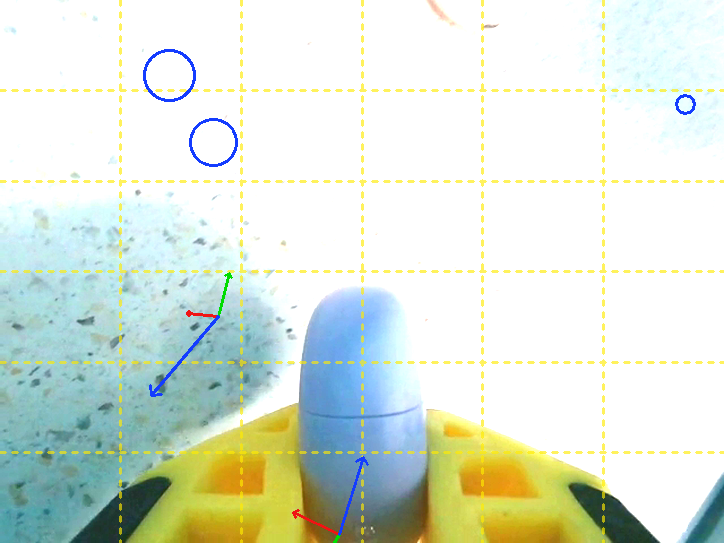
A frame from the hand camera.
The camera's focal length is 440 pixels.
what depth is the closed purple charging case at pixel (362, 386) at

2.6 inches

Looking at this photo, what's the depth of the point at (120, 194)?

4.0 inches

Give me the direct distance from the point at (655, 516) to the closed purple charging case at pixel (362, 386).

10.1 inches

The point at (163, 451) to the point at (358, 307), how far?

2.6 inches

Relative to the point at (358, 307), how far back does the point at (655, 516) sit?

6.3 inches

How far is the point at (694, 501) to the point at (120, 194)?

13.3 inches

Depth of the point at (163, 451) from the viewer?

4.1 inches

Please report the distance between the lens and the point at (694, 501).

10.3 inches

